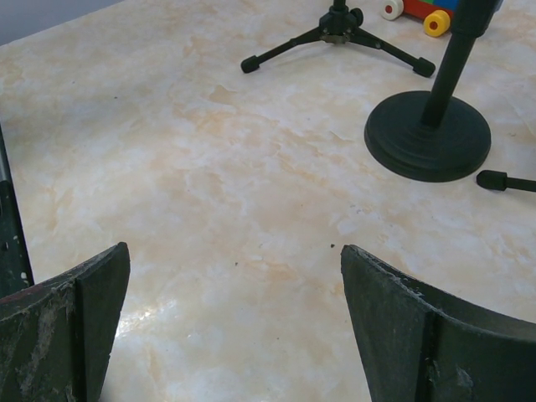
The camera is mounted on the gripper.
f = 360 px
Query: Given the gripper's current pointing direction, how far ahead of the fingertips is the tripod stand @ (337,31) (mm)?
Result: Estimated 352 mm.
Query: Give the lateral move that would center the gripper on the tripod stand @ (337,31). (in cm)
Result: 11.5 cm right.
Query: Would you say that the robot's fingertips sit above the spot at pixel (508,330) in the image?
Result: Yes.
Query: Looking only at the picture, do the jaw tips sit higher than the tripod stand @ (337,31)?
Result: No.
